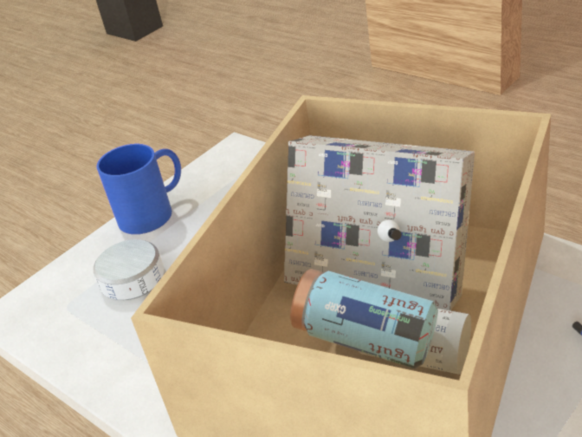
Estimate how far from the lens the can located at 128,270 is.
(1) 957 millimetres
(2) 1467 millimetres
1
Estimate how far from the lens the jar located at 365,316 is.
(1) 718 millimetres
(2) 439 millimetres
1
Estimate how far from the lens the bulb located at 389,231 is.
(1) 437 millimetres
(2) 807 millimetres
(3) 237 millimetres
2
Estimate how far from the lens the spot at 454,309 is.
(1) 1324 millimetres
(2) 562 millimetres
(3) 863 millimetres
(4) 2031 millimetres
3
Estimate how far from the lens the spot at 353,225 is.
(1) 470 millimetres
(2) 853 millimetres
2
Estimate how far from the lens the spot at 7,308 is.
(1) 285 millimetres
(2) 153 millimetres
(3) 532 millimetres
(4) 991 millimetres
4
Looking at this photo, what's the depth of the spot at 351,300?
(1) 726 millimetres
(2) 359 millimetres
1
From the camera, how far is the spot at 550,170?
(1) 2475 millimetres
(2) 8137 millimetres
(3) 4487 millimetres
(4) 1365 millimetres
1
